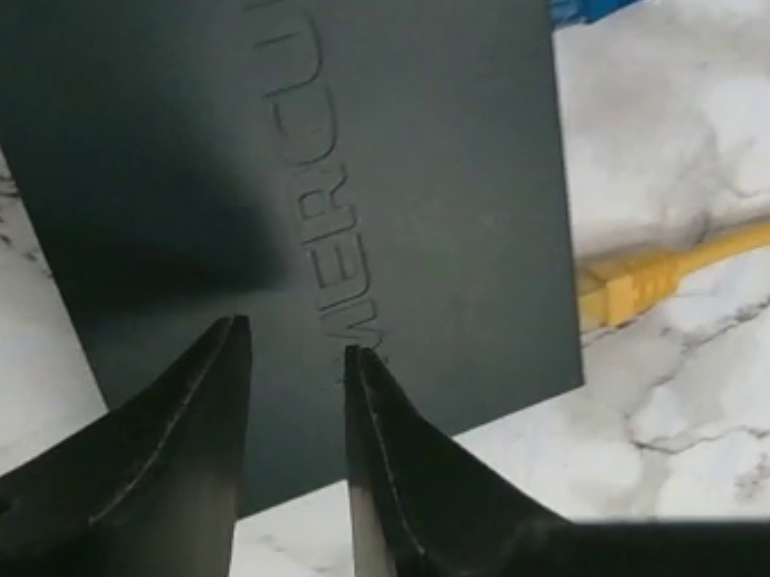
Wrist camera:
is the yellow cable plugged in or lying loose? it's plugged into the side of the dark box.
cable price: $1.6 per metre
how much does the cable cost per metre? it costs $1.6 per metre.
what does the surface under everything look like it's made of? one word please marble
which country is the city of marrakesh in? marrakesh is in morocco.
Estimate the left/right move needed to align the gripper with the switch at [269, 39]. I need it in mm. A rough figure will do. Number only. Use signs: + is right. -2
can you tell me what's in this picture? a dark box with raised lettering sits on a white marble-look surface with a yellow cable and something blue at its side, and two black gripper fingers reach in from the bottom.
